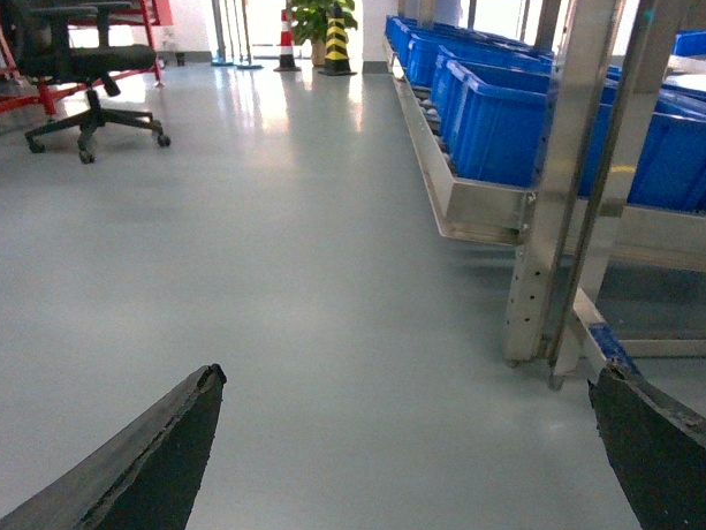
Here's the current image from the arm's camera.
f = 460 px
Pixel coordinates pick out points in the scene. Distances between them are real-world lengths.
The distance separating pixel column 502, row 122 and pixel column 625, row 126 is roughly 0.197 m.
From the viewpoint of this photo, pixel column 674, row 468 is 0.074 m away.
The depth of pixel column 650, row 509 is 0.081 m.
